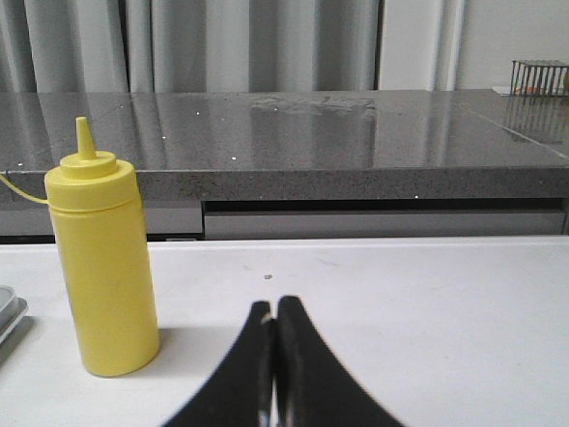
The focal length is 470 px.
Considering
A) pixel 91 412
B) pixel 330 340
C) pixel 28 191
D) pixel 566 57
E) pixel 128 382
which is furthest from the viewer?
pixel 566 57

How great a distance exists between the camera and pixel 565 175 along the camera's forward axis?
572mm

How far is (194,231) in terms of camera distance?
2.005 ft

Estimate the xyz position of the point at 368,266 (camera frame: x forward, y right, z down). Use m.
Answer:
(0.538, 0.094, 0.059)

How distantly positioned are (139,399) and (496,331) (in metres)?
0.305

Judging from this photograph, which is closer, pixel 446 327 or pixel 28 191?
pixel 446 327

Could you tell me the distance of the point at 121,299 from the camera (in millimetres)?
362

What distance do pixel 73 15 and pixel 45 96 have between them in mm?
195

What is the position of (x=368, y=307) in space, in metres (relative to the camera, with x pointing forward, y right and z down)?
(0.465, 0.081, 0.091)

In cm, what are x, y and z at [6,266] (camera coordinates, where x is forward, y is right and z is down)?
(54.8, -32.1, 6.1)

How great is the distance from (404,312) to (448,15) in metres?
0.846

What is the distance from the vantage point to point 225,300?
1.568ft

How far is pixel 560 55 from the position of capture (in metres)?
1.108

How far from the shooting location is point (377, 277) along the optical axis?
0.516 meters

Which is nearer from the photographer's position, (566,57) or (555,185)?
(555,185)

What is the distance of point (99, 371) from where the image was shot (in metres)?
0.377

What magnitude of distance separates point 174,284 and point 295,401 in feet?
1.480

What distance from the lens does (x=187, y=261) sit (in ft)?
1.818

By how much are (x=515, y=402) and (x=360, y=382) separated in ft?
0.362

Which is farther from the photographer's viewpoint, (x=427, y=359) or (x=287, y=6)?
(x=287, y=6)

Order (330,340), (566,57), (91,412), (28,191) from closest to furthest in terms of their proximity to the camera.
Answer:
1. (91,412)
2. (330,340)
3. (28,191)
4. (566,57)

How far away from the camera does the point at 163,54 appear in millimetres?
1091

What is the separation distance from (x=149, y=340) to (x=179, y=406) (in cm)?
6.4
